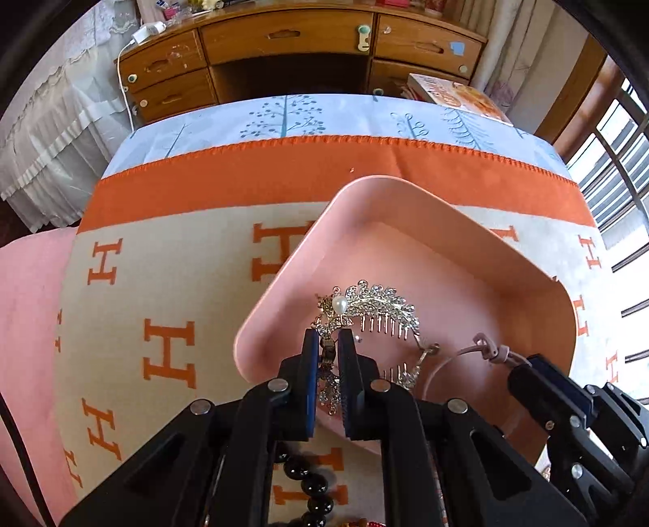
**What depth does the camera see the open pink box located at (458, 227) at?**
0.131m, roughly.

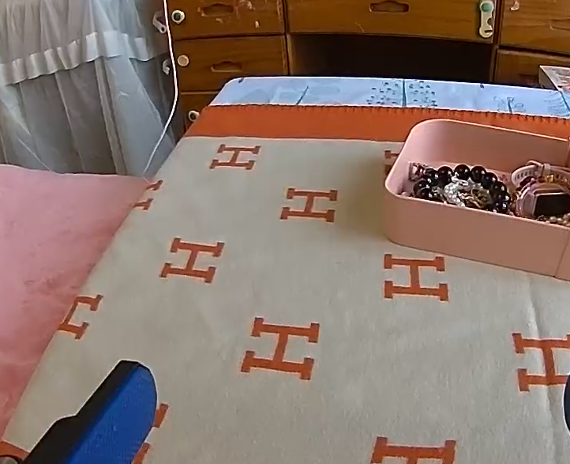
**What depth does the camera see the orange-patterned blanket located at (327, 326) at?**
0.321m, roughly.

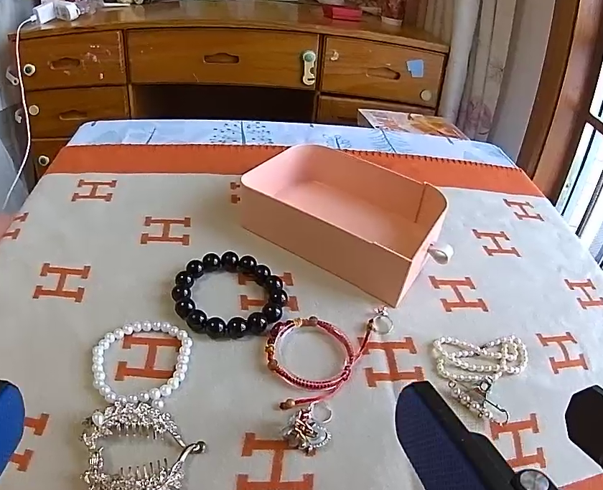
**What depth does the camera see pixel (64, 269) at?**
0.347m, roughly.

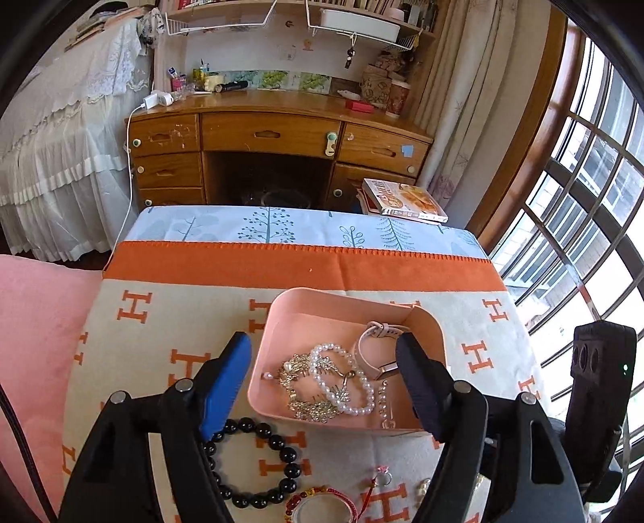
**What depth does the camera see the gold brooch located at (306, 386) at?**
0.217m, roughly.

